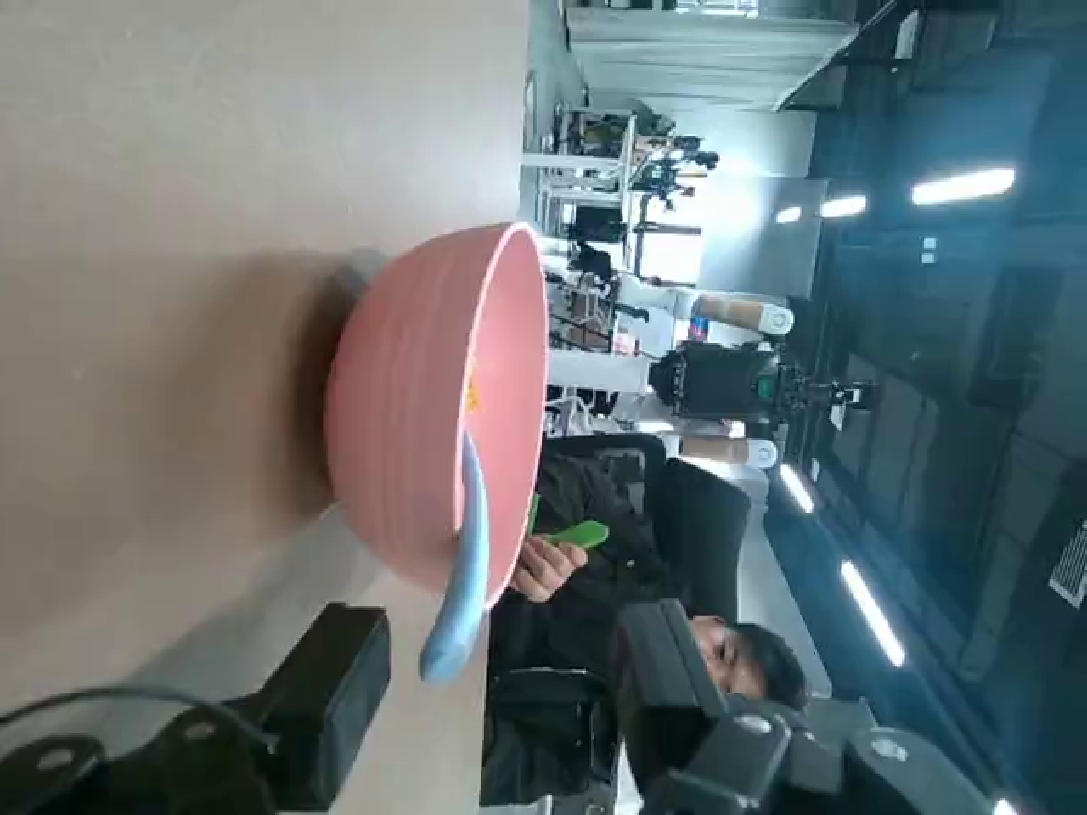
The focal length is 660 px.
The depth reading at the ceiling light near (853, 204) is 6504 mm.
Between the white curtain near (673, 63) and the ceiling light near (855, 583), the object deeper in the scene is the white curtain.
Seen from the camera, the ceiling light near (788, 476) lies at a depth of 6740 mm.
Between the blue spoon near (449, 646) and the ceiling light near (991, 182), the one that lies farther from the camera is the ceiling light.
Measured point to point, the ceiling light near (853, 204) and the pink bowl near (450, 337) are 7331 mm apart.
